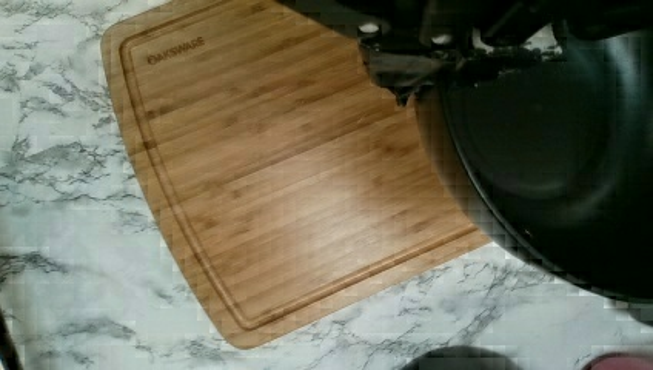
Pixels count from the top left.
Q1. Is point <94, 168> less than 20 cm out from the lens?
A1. No.

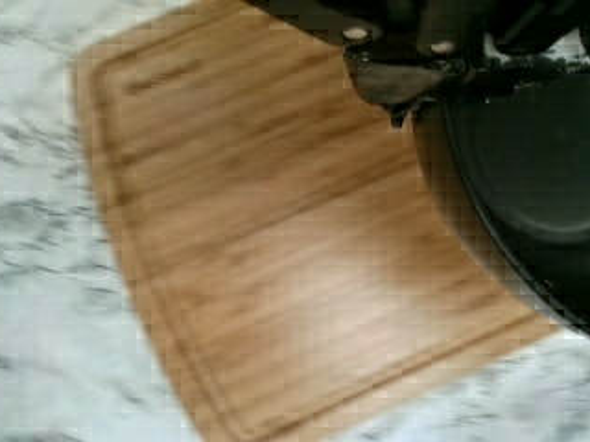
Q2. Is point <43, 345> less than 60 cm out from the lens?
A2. Yes.

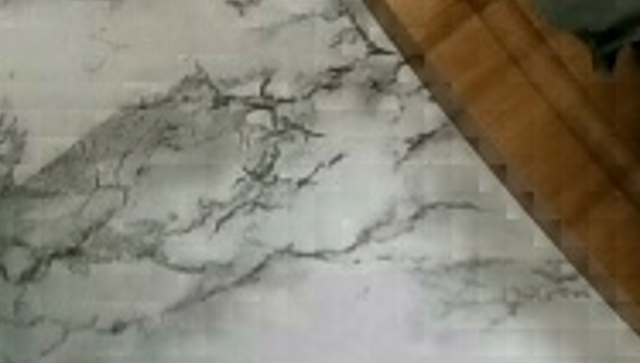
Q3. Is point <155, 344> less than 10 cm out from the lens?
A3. No.

